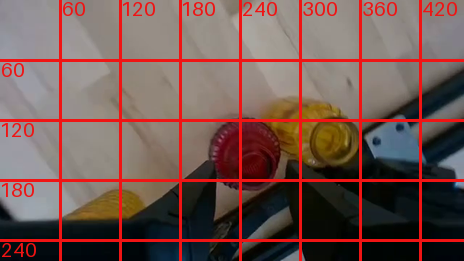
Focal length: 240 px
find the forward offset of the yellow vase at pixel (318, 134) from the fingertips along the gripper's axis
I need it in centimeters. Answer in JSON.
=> {"value_cm": 6}
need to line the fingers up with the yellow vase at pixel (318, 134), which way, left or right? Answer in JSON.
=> {"value": "right"}
